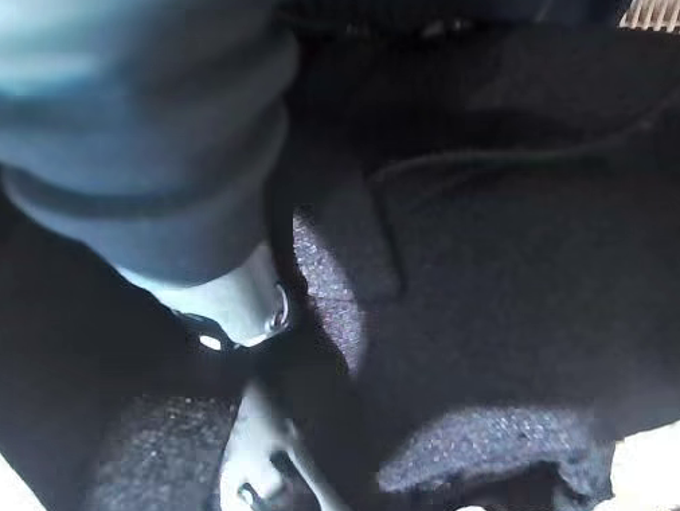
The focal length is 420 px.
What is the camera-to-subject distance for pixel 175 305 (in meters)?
0.072

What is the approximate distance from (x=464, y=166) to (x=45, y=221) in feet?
0.221

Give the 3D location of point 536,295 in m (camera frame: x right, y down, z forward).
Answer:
(0.035, 0.007, 0.075)

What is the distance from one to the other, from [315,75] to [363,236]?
0.036 metres

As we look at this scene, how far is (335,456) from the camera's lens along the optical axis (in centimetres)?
7.6

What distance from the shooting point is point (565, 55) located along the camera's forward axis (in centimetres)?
8.2

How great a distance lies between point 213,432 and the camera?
0.077 metres

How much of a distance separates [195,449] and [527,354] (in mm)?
61

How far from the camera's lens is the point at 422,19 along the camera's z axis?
87mm

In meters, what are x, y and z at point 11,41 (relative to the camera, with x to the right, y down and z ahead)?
(-0.028, -0.018, 0.037)

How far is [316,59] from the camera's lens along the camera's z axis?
0.089 m

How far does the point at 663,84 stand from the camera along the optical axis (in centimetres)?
7.9

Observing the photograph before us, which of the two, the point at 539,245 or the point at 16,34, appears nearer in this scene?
the point at 16,34

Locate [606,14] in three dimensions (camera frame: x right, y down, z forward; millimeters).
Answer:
(75, -68, 122)

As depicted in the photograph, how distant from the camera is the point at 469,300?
0.253 ft

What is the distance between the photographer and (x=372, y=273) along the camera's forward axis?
7.9cm

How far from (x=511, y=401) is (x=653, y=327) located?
0.085 ft

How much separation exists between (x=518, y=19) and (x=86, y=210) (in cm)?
8.8

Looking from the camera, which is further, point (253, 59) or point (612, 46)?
point (612, 46)

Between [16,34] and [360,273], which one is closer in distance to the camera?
[16,34]
